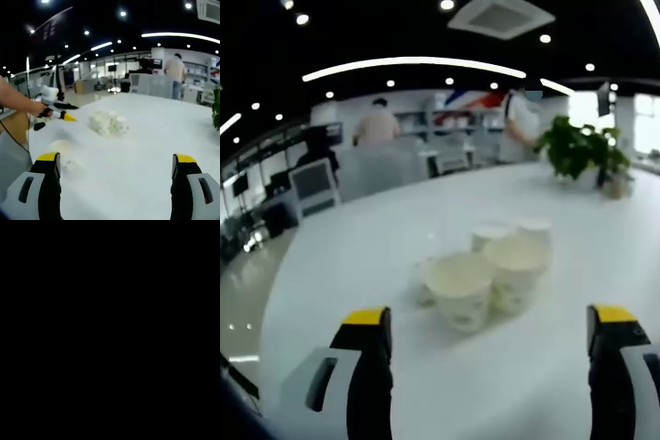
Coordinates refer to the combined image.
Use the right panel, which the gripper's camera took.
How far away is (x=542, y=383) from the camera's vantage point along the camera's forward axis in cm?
12.1

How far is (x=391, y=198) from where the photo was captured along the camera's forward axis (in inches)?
31.49

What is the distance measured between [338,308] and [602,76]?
5554 millimetres

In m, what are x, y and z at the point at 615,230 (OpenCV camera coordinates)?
(0.411, 0.023, 0.326)

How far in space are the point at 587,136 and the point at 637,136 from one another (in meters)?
5.130

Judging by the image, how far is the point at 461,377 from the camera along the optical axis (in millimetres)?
152

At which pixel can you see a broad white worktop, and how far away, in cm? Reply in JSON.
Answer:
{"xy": [382, 238], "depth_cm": 47.4}

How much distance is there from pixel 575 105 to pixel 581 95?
1.267 ft

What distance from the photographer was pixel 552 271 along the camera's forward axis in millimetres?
271

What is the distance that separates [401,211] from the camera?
63.7cm

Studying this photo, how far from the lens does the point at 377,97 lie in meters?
4.047

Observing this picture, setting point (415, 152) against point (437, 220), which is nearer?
point (437, 220)

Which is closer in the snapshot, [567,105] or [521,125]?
[521,125]

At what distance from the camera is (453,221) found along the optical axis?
507mm

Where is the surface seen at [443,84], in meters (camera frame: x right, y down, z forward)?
(-0.131, -3.750, 4.534)

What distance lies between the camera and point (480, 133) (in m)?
4.633

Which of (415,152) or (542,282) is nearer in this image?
(542,282)

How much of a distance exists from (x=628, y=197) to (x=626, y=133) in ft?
16.563

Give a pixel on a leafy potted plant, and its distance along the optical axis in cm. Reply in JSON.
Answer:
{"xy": [578, 151], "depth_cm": 50.8}
